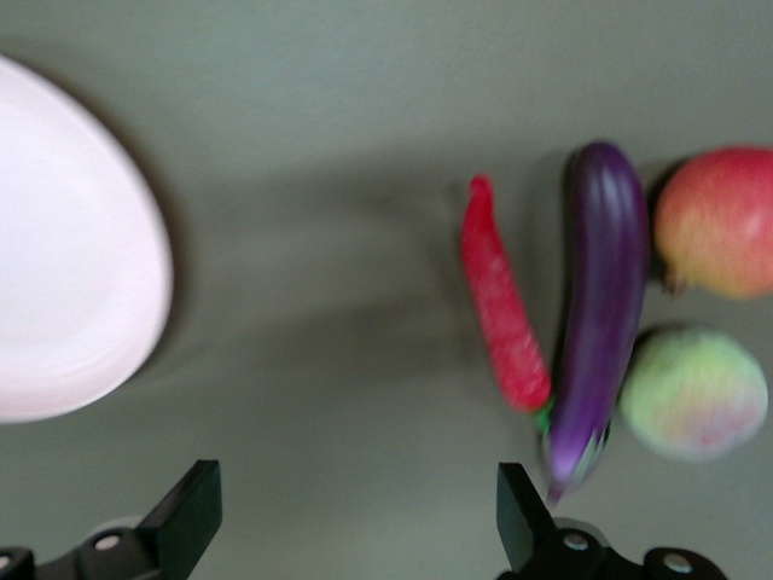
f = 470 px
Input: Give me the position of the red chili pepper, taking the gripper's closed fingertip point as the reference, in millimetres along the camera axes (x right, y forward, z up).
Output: (83, 117, 35)
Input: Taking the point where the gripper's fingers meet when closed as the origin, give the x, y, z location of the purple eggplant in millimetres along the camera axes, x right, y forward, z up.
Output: (127, 83, 100)
